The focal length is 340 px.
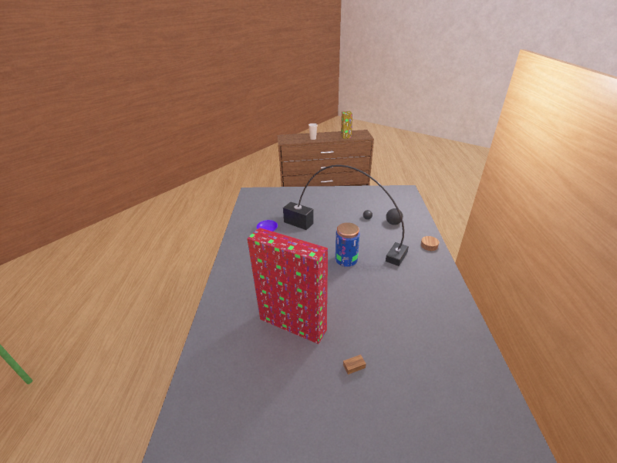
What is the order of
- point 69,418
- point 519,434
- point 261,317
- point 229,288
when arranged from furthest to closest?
point 69,418 > point 229,288 > point 261,317 > point 519,434

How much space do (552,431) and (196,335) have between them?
121.6cm

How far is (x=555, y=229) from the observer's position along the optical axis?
1.12 m

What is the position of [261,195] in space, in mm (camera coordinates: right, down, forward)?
(-222, -168, 1585)

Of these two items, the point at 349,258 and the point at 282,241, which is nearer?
the point at 282,241

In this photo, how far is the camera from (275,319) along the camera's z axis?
37.46 inches

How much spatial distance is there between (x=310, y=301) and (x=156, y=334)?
156.8 centimetres

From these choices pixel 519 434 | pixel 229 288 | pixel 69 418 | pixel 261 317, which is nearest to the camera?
pixel 519 434

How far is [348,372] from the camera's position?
0.84 m

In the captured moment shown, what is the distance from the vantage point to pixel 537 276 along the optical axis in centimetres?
121.5

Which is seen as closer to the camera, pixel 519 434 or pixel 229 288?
pixel 519 434

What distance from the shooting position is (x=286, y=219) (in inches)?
54.30

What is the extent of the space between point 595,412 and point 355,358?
731 millimetres

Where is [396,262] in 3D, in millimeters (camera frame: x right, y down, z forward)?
(302, 107, 1160)

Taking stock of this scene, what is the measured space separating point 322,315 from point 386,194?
847 millimetres

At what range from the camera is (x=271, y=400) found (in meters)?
0.80

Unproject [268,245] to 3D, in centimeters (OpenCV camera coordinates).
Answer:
(-9.3, 3.2, 79.5)

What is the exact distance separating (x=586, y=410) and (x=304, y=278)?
3.109ft

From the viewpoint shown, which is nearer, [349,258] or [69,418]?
[349,258]

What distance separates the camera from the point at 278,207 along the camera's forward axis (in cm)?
149.2

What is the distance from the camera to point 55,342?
78.81 inches

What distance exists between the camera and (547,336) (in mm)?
1161

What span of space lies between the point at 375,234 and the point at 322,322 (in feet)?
1.74
